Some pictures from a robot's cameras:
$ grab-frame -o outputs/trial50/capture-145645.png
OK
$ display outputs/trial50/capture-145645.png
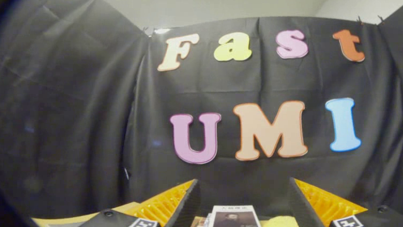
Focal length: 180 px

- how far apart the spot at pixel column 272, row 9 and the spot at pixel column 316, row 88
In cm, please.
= 194.9
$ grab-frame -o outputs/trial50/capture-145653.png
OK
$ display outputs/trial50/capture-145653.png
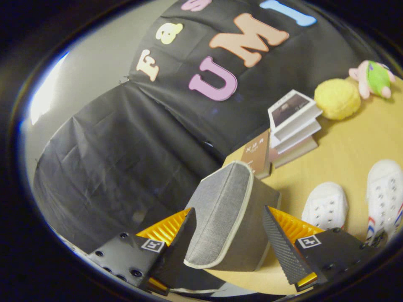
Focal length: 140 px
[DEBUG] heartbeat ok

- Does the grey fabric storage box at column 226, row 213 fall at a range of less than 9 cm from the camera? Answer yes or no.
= No
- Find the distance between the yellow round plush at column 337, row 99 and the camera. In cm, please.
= 19.4
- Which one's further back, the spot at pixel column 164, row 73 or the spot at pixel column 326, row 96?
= spot at pixel column 164, row 73
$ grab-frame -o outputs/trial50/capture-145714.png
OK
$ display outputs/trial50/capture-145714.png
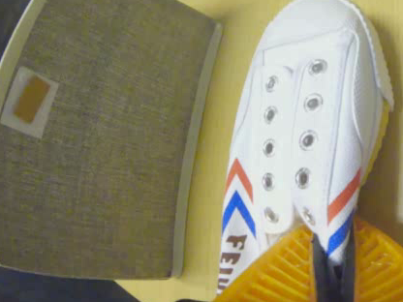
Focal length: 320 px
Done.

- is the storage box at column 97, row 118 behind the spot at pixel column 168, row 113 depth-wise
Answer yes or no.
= No
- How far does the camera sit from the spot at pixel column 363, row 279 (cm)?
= 9.0
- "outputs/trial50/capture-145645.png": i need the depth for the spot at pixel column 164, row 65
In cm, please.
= 118.1
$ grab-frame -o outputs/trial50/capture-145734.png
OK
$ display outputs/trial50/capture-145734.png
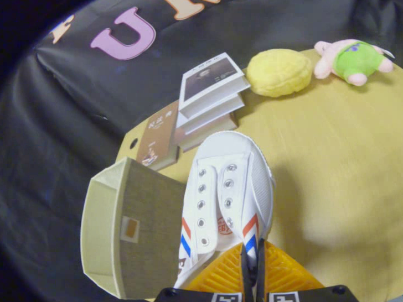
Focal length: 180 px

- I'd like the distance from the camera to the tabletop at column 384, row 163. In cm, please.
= 15.6
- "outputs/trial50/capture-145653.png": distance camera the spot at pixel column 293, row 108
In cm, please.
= 34.2
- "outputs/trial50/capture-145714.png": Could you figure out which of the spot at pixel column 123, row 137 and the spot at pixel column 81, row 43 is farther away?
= spot at pixel column 123, row 137
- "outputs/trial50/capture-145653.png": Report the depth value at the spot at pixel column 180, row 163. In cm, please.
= 98.7
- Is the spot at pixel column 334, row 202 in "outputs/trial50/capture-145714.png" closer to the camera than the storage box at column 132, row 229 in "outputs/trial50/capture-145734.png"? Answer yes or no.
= Yes
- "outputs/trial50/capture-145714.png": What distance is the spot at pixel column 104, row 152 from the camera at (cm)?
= 22.5
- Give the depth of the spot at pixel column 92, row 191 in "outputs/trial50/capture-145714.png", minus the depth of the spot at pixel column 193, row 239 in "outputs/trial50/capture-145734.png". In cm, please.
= 8.3
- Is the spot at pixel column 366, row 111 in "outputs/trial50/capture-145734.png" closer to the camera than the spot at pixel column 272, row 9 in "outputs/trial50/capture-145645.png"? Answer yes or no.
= Yes
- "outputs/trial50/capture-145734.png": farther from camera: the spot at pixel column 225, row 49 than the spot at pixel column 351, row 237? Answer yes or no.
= Yes
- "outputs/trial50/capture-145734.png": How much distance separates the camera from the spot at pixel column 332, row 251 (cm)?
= 14.9
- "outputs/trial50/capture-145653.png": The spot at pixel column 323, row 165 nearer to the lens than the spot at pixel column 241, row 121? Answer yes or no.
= Yes
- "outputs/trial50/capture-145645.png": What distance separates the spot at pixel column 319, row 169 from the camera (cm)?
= 61.9
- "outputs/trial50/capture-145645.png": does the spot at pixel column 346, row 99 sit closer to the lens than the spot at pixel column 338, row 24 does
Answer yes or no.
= Yes
